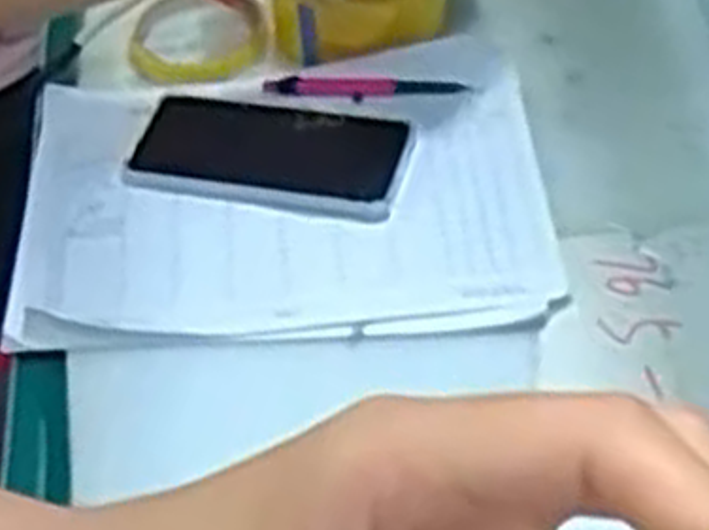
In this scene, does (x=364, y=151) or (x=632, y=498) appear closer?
(x=632, y=498)

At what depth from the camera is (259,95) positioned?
0.939 m

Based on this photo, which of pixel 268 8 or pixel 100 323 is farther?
pixel 268 8

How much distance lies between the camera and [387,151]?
889mm

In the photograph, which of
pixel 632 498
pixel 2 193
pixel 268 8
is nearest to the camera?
pixel 632 498

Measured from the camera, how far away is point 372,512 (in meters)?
0.240

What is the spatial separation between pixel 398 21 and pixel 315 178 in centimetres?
11.7

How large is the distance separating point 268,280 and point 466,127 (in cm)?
17.1

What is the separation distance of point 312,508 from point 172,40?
30.99 inches

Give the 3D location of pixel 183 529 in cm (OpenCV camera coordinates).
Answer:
(-2.8, 4.4, 25.1)

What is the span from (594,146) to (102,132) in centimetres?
30.3

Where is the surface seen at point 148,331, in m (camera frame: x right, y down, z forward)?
(-0.110, 0.035, 0.798)

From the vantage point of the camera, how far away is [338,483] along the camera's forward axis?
241 mm

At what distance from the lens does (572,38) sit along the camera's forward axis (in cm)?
96.8

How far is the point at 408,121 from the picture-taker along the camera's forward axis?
3.000ft

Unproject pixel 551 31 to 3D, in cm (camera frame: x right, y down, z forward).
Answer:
(12.4, -14.8, 96.4)

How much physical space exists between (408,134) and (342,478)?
2.176ft

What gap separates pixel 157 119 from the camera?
939mm

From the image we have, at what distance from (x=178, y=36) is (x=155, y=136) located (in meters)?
0.107

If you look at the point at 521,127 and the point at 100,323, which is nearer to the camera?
the point at 100,323

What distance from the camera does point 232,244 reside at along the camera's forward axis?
33.91 inches

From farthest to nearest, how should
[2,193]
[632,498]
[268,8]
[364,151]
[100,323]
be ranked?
1. [2,193]
2. [268,8]
3. [364,151]
4. [100,323]
5. [632,498]

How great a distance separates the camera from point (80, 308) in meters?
0.805
